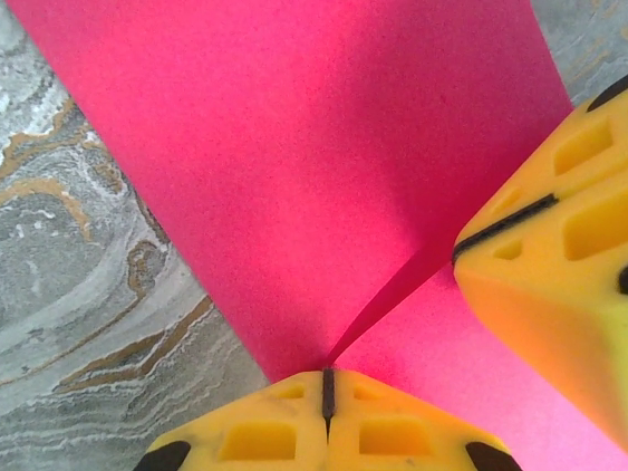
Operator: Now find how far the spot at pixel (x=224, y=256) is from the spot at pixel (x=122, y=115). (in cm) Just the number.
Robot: 3
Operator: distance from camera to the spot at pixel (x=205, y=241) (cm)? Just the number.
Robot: 9
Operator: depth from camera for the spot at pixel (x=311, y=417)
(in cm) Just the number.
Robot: 7
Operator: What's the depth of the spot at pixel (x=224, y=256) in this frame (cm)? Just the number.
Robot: 9
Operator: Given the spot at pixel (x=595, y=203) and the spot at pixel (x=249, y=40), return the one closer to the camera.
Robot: spot at pixel (x=595, y=203)
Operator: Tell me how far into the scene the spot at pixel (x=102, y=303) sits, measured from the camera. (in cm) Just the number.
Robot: 8
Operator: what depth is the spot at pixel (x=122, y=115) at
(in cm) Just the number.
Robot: 8
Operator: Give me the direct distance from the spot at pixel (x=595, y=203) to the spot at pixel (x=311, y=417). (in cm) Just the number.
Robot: 5
